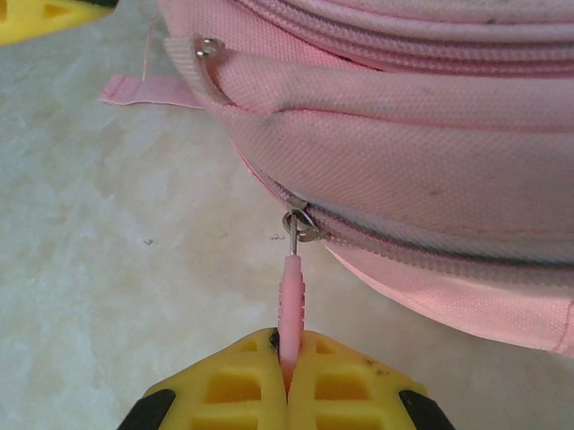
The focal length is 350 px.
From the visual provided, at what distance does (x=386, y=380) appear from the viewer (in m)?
0.066

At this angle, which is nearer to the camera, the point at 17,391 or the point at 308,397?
the point at 308,397

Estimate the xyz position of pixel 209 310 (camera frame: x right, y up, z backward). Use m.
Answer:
(-0.034, -0.040, -0.154)

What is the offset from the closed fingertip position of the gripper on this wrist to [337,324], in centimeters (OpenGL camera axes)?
(1.9, -0.6, -4.5)

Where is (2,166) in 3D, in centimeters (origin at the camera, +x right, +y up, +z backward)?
(-20.0, 3.7, -24.5)

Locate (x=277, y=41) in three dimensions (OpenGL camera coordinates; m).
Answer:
(-0.002, 0.043, -0.085)

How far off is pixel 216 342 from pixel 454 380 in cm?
9.1

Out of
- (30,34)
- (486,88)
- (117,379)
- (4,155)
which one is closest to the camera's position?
(486,88)

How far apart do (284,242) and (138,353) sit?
80 millimetres

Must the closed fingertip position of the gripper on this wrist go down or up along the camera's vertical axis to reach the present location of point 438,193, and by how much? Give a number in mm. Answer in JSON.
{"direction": "up", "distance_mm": 40}

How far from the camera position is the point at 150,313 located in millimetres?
160

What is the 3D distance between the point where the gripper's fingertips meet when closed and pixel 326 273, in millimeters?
59

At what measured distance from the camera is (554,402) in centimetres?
11.0

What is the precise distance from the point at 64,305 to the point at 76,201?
66 millimetres

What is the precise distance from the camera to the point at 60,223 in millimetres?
203

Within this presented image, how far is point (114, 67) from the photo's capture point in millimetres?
272

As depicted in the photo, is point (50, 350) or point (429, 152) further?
point (50, 350)

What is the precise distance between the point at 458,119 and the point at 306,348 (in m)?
0.058

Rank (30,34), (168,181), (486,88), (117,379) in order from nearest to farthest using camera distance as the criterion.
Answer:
(486,88)
(30,34)
(117,379)
(168,181)

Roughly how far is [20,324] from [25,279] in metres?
0.026

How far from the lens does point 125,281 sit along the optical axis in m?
0.172

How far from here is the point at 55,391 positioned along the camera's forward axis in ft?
0.502

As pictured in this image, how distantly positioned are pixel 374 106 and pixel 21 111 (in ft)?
1.025

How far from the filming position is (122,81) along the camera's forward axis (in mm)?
260

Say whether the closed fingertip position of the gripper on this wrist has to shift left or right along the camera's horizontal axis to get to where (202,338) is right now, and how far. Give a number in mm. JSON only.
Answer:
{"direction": "left", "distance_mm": 37}

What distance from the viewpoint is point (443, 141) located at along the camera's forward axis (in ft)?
0.202

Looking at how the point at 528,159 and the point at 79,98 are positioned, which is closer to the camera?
the point at 528,159
